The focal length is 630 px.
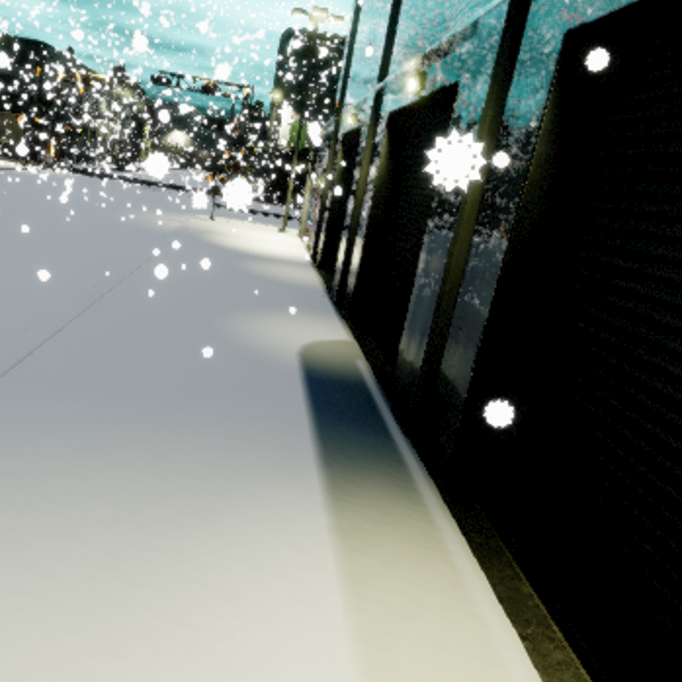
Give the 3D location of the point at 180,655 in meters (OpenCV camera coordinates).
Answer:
(-0.97, 1.89, 3.58)

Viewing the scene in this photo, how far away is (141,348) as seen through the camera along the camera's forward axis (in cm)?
920

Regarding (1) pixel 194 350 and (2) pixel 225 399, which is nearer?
(2) pixel 225 399

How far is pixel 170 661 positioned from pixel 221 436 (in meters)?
3.34

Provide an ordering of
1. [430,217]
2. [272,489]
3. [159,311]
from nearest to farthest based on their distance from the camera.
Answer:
1. [272,489]
2. [430,217]
3. [159,311]

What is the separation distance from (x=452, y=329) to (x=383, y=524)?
8.81ft

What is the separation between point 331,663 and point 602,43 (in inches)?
219

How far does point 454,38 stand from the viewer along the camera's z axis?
8615 millimetres

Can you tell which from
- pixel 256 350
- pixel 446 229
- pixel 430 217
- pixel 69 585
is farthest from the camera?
pixel 256 350

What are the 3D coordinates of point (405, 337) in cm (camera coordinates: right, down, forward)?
(90, -3, 938)

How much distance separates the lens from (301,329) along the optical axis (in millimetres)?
12380

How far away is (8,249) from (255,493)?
45.8 feet

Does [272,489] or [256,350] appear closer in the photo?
[272,489]

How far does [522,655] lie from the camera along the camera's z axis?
4284 millimetres

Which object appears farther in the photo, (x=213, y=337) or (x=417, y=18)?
(x=417, y=18)

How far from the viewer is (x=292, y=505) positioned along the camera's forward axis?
560 centimetres

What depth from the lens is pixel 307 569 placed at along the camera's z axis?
469cm

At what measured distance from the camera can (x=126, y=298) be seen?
39.9 ft

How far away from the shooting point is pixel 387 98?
13871 millimetres

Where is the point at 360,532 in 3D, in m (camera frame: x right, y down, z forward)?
(0.15, 1.68, 5.41)

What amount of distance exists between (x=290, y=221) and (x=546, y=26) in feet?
126

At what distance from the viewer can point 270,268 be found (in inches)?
763

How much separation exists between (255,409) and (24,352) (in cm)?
323
